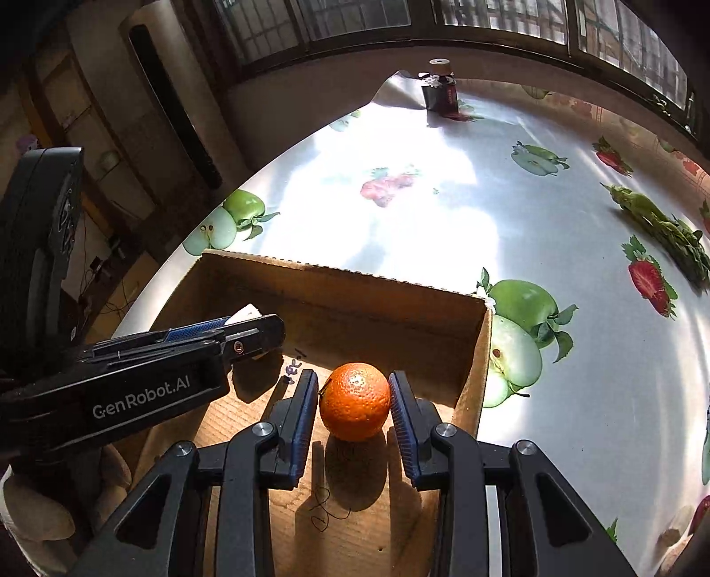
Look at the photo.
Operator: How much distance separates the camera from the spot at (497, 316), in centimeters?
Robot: 14.9 cm, roughly.
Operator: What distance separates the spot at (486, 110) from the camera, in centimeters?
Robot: The spot at (486, 110) sits about 32.5 cm away.
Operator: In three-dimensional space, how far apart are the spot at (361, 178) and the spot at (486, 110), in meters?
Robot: Roughly 0.299 m.
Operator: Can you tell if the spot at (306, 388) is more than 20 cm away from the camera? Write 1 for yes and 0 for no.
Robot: 0
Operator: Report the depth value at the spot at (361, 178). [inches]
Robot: Its depth is about 10.2 in.
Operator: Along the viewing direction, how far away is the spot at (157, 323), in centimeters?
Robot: Estimated at 15.8 cm.
